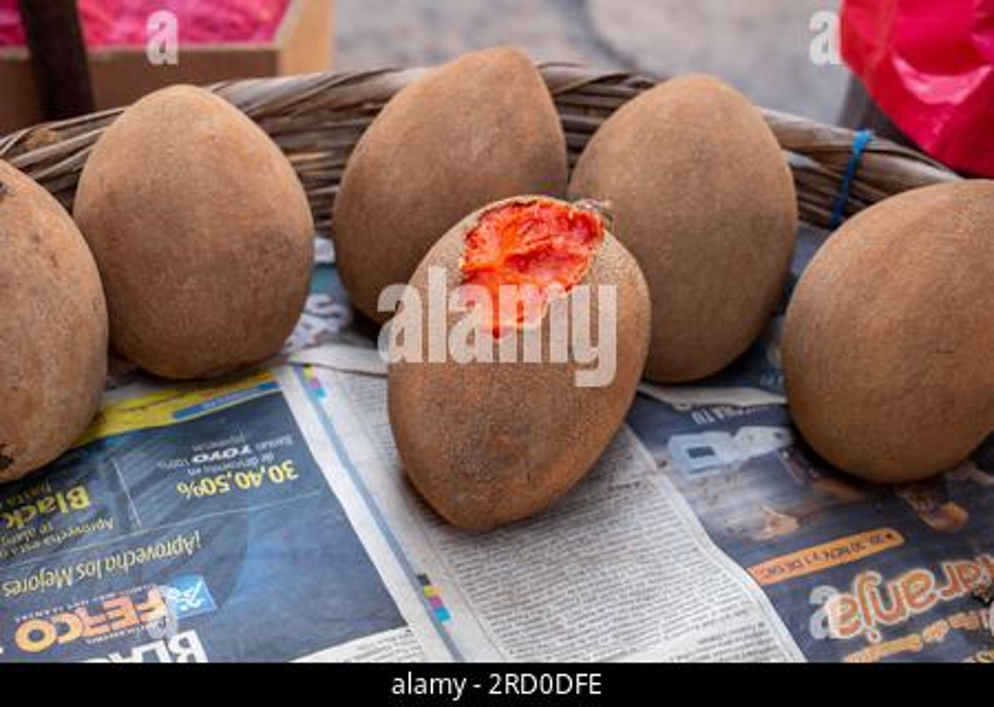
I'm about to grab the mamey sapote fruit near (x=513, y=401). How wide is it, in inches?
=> 4.0
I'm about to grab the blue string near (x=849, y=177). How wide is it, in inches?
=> 0.2
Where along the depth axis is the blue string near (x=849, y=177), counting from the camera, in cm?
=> 86.4
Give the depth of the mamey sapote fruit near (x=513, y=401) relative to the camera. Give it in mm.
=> 677
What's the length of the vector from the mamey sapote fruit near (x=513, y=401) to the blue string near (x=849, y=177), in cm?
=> 27.5
